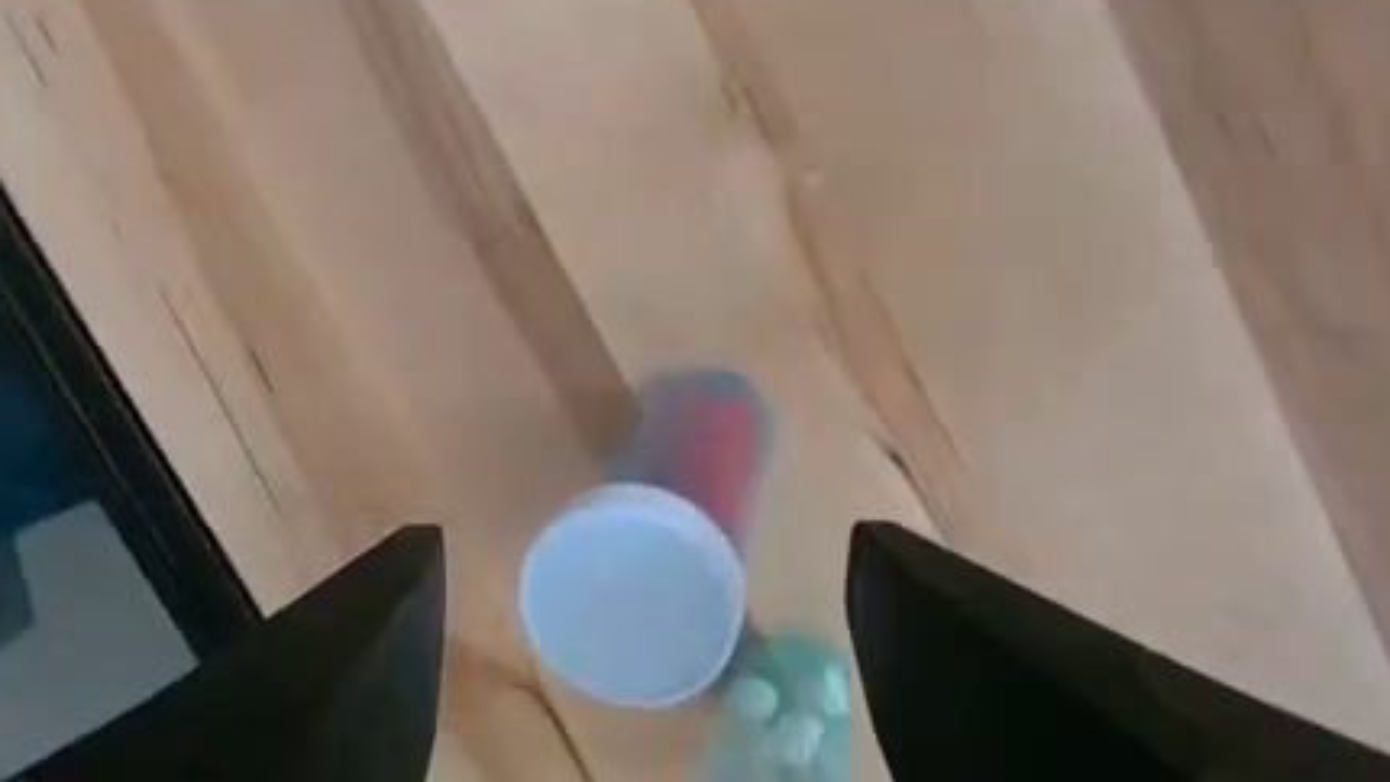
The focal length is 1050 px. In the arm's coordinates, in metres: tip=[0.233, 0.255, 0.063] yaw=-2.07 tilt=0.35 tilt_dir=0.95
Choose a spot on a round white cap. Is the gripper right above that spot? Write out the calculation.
Round white cap: at (628, 576)
Going straight down, the gripper lands at: (696, 510)
Gap right in the picture ≈ -0.007 m
Gap up in the picture ≈ -0.008 m
Picture right, in the arm's axes = (cos(yaw), sin(yaw)) = (cos(-2.07), sin(-2.07)) = (-0.479, -0.878)
Picture up, in the arm's axes = (-sin(yaw), cos(yaw)) = (0.878, -0.479)
Move = gap right × picture right + gap up × picture up = -0.007 × (-0.479, -0.878) + (-0.008) × (0.878, -0.479) = (-0.004, 0.010) m
New position = tip + move = (0.233, 0.255) + (-0.004, 0.010) = (0.229, 0.265) m
Length of the move = √((-0.004)² + 0.010²) = 0.011 m
Lined up (within 0.02 m)? 0.011 < 0.02, so yes
